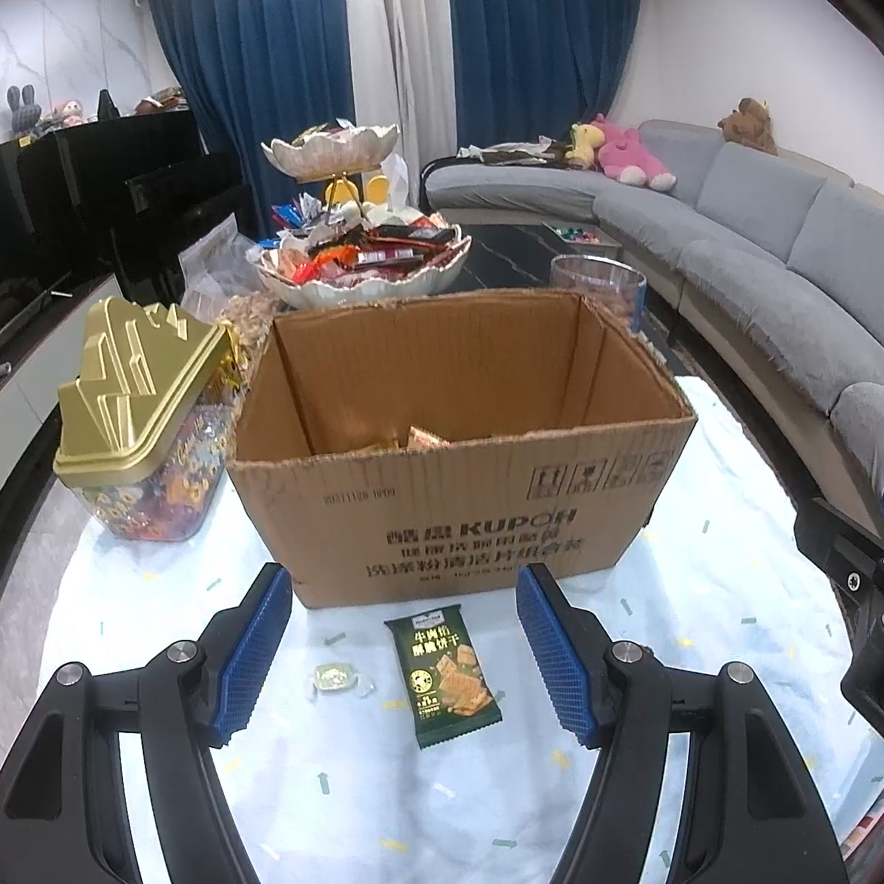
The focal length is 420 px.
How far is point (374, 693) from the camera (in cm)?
23.6
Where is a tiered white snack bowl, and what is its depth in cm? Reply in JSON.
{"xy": [362, 266], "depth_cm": 44.4}
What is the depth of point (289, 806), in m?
0.18
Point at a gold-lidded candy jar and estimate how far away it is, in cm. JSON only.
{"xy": [144, 422], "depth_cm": 27.4}
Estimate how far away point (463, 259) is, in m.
0.46
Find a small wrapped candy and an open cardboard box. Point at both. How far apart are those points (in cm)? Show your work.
Small wrapped candy: pixel (338, 681), depth ≈ 23.9 cm
Open cardboard box: pixel (464, 504), depth ≈ 19.8 cm
Gap in the image plane ≈ 13.9 cm
Depth gap = 23.9 - 19.8 = 4.1 cm
Total distance = √(gap in the image plane² + depth gap²) = √(13.9² + 4.1²) = 14.5 cm
